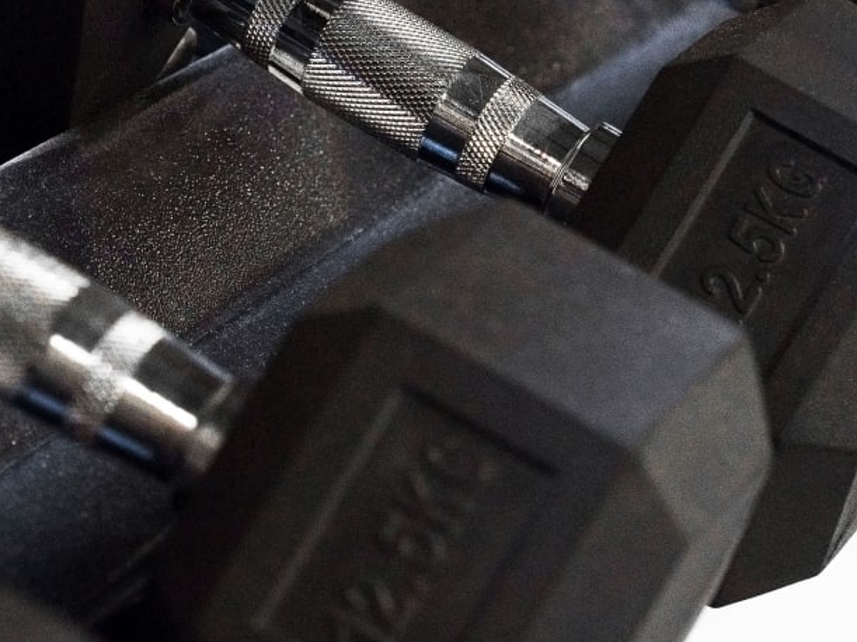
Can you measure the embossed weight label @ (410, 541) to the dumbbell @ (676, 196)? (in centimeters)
I get 13.1cm.
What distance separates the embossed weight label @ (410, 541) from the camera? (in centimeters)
It's 59.9cm away.
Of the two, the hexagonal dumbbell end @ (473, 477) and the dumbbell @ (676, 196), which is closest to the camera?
The hexagonal dumbbell end, by the look of it.
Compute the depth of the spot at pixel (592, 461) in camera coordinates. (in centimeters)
It's roughly 59.5cm from the lens.
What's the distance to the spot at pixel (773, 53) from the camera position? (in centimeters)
Somewhere near 70.9cm.
